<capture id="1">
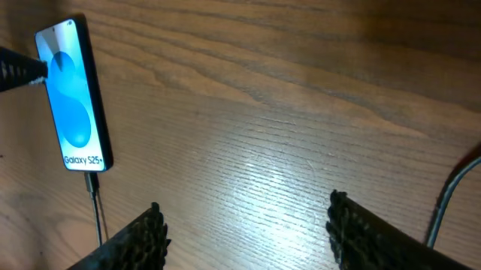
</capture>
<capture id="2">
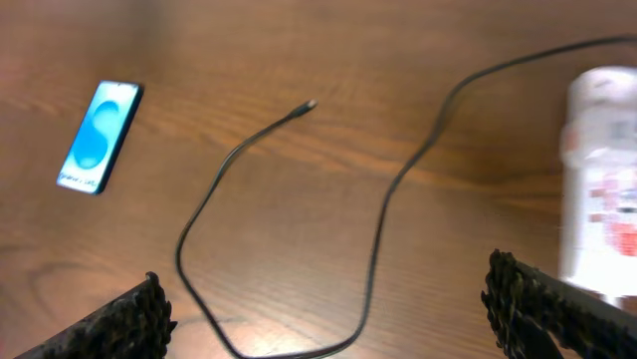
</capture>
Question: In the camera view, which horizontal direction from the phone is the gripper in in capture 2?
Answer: Right

